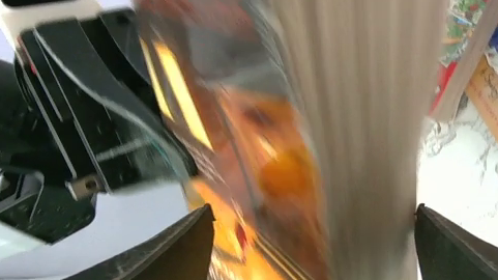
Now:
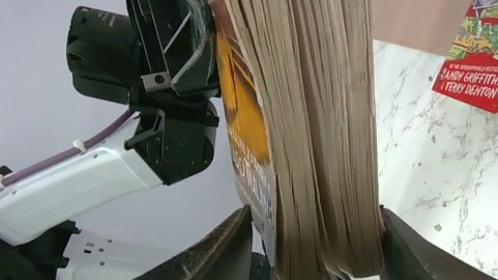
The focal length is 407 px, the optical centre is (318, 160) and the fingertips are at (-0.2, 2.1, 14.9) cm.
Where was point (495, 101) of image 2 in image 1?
[428, 102]
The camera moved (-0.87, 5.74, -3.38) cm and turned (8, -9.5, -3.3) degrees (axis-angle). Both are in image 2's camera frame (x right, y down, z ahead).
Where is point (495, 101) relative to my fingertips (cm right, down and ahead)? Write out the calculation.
Match in image 1: (428, 102)
Lens distortion: small
Without the rotation = (428, 102) rotated by (-8, 9.5, 3.3) degrees = (505, 166)
Shift in y = 166 - 101 = 65 px
Pixels from centre = 166 - 160 = 6 px
Depth = (focal length * move down - pixels from centre * move ahead) / shift = (407 * 5.74 - 6 * (-3.38)) / 65 = (2336.18 - (-20.28)) / 65 = 2356.46 / 65 = 36.3 cm
Right of the camera: about 15.9 cm
Down from the camera: about -5.4 cm
From the fingertips = (right, down, depth) - fingertips = (15.9, -5.4, 36.3) - (-0.2, 2.1, 14.9) = (16.1, -7.5, 21.4) cm
Between the fingers? no
